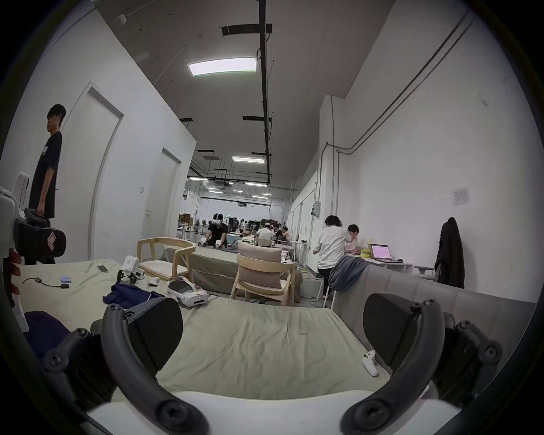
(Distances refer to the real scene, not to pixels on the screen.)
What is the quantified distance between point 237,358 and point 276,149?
27.547 ft

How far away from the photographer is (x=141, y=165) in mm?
2078

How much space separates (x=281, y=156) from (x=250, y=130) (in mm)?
2509

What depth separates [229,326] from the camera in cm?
63.2

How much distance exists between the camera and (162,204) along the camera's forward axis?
9.701 ft

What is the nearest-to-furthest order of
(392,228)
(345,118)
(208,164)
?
(392,228) → (345,118) → (208,164)

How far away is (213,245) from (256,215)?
4.889 m

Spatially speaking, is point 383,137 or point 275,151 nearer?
point 383,137

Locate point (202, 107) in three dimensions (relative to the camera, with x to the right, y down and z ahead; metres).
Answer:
(-2.706, -4.306, 4.961)

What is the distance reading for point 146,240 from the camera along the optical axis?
1.332 m

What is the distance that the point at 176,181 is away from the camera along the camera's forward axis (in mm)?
3315

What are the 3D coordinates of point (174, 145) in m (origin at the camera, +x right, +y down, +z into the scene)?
(-2.133, -1.580, 2.878)

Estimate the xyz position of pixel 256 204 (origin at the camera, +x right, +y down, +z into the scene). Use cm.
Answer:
(-78.7, -65.5, 799.0)

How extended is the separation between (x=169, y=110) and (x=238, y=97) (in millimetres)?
3083

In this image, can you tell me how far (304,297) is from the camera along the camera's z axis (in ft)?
7.396

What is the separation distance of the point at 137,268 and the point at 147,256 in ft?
7.716

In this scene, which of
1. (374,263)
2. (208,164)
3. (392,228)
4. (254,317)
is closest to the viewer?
(254,317)

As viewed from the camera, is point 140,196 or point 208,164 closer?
point 140,196

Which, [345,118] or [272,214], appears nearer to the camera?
[345,118]

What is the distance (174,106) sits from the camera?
4.630m

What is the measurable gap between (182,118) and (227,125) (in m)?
2.130

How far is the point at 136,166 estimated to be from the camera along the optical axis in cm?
196.0

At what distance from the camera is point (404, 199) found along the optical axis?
5.713ft
